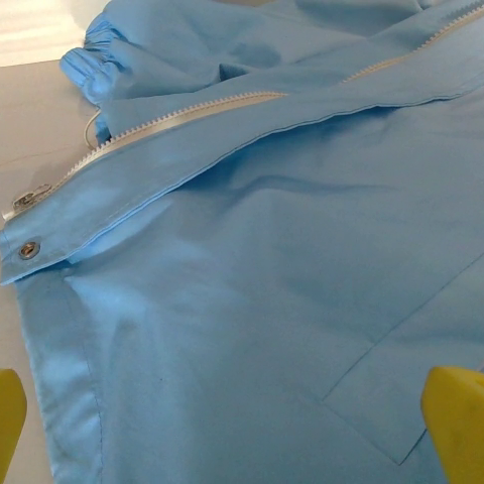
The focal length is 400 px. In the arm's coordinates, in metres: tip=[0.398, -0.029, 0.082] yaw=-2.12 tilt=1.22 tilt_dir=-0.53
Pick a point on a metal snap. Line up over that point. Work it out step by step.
Metal snap: pixel (27, 249)
Spot straight below the gripper: (236, 468)
Gap right in the image ≈ -0.108 m
Gap up in the image ≈ 0.106 m
Image right, in the arm's axes = (cos(yaw), sin(yaw)) = (cos(-2.12), sin(-2.12)) = (-0.522, -0.853)
Image up, in the arm's axes = (-sin(yaw), cos(yaw)) = (0.853, -0.522)
Move = gap right * image right + gap up * image up = -0.108 * (-0.522, -0.853) + 0.106 * (0.853, -0.522) = (0.147, 0.037) m
Target = tip + move = (0.398, -0.029) + (0.147, 0.037) = (0.545, 0.008) m
Length of the move = sqrt(0.147^2 + 0.037^2) = 0.152 m
Lined up before moving (within 0.02 m)? 0.152 >= 0.02, so no
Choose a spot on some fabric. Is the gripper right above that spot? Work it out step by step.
Fabric: pixel (275, 301)
Spot straight below the gripper: (236, 468)
Gap right in the image ≈ 0.021 m
Gap up in the image ≈ 0.067 m
Image right, in the arm's axes = (cos(yaw), sin(yaw)) = (cos(-2.12), sin(-2.12)) = (-0.522, -0.853)
Image up, in the arm's axes = (-sin(yaw), cos(yaw)) = (0.853, -0.522)
Move = gap right * image right + gap up * image up = 0.021 * (-0.522, -0.853) + 0.067 * (0.853, -0.522) = (0.046, -0.053) m
Target = tip + move = (0.398, -0.029) + (0.046, -0.053) = (0.444, -0.082) m
Length of the move = sqrt(0.046^2 + (-0.053)^2) = 0.070 m
Lined up (within 0.02 m)? 0.070 >= 0.02, so no
